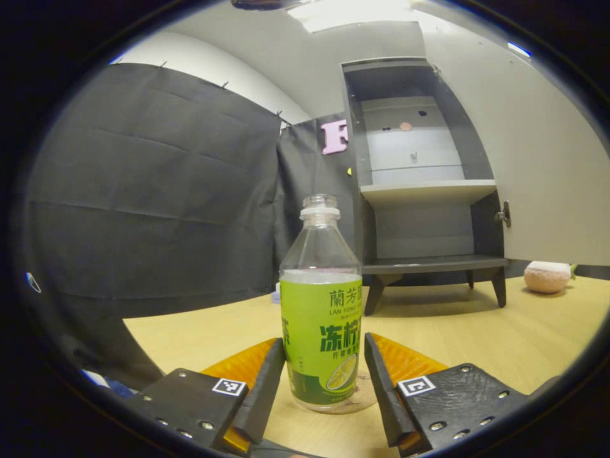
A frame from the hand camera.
Distance of the dark cabinet at 422,191 from the lens? Use millimetres.
Answer: 455 millimetres
Which of point 330,110 and point 149,243 is at the greater distance from the camera?
Answer: Point 330,110
Camera distance of point 448,249? Use millimetres.
Answer: 610 millimetres
Estimate the distance that separates point 149,243 and point 441,153. Use millimetres.
Answer: 1333 millimetres
